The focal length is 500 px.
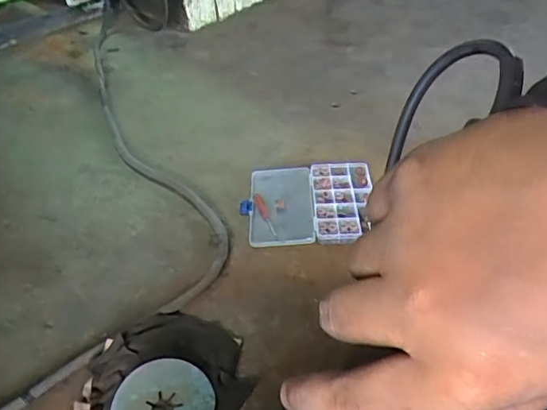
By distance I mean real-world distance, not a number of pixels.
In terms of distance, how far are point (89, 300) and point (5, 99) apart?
0.623m

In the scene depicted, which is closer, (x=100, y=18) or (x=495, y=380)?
(x=495, y=380)

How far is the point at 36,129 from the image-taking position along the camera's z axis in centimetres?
101.1

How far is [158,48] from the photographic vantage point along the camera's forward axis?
4.136 ft

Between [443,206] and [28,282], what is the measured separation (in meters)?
0.709

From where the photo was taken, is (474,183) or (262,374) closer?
(474,183)

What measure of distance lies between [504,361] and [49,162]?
3.079ft

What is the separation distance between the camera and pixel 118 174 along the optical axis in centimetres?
90.5

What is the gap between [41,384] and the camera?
1.936 feet

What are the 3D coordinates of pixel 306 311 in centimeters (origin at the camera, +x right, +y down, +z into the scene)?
(4.4, 14.2, 67.2)

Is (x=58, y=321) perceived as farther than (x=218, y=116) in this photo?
No

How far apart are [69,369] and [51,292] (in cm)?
14.2

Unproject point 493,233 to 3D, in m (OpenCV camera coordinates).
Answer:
(0.060, 0.008, 0.133)

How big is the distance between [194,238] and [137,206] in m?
0.134

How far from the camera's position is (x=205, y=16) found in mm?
1374

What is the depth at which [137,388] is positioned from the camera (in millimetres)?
568

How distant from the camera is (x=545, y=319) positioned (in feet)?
0.412

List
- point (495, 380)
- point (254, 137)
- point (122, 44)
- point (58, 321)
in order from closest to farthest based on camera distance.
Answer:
point (495, 380) < point (58, 321) < point (254, 137) < point (122, 44)

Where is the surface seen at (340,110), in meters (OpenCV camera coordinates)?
(0.133, -0.186, 0.987)

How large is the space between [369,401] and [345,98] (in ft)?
3.079

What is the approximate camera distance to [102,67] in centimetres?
118.3

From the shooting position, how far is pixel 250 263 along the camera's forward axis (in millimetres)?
728

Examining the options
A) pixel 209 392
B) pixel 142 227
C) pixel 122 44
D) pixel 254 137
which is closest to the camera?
pixel 209 392
